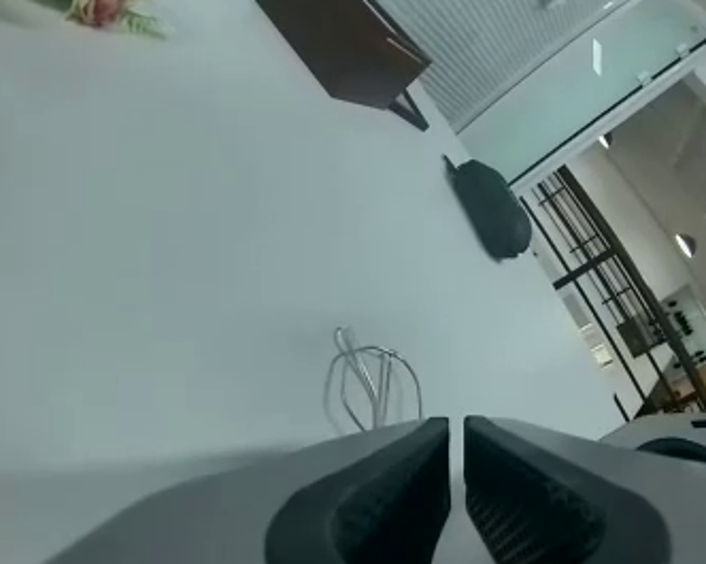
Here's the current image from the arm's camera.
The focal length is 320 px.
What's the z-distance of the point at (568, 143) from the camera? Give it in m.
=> 1.652 meters
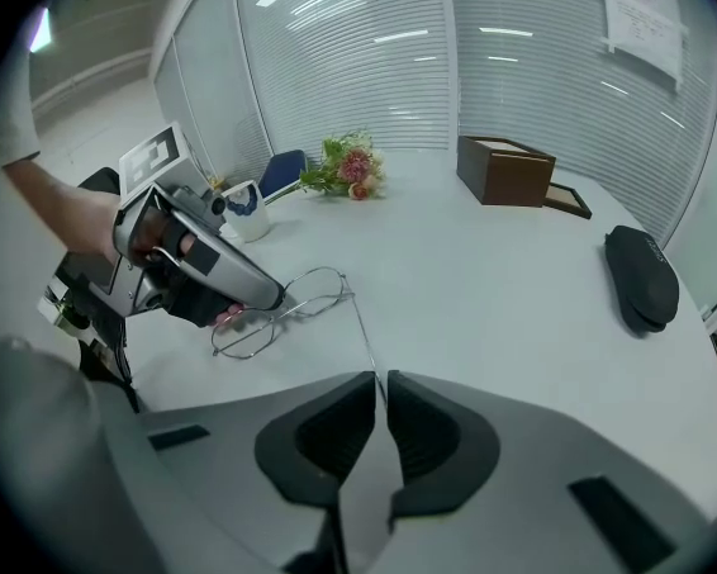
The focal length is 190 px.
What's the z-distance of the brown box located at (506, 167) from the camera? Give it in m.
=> 0.218 meters
